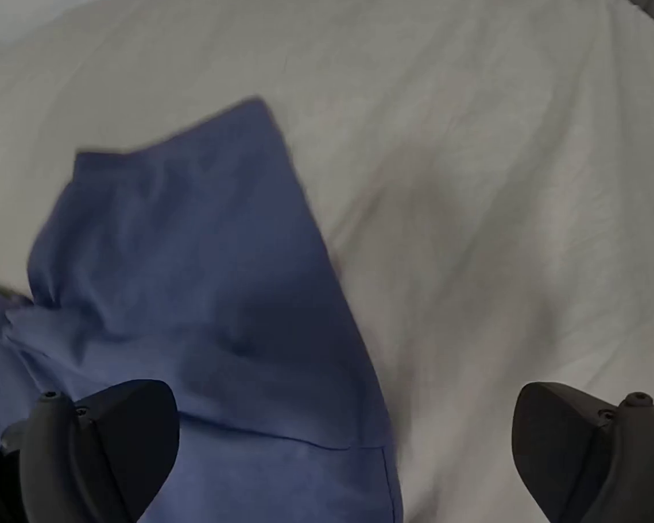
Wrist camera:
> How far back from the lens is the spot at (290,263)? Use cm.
Maybe 13.6cm.
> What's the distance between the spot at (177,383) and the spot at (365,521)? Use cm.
Around 9.2cm, point to point.
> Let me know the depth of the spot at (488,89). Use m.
The depth is 0.156m.
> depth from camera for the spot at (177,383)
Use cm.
Approximately 12.1cm.
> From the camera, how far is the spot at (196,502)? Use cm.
Estimated at 10.8cm.
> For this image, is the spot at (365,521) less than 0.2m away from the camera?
yes
